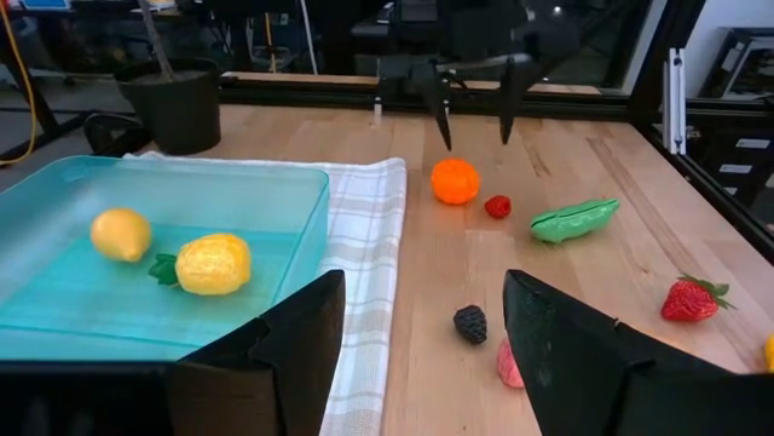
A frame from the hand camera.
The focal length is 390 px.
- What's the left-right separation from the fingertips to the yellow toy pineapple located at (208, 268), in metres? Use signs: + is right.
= -0.143
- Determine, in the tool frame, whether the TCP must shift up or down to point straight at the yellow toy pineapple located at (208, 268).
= down
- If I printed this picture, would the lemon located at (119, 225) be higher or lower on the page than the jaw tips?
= Higher.
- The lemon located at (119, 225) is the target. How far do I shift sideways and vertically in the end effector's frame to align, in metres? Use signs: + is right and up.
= -0.235, -0.057
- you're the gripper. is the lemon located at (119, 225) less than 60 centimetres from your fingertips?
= Yes.
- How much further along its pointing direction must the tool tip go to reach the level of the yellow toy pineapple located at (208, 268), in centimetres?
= 15.8
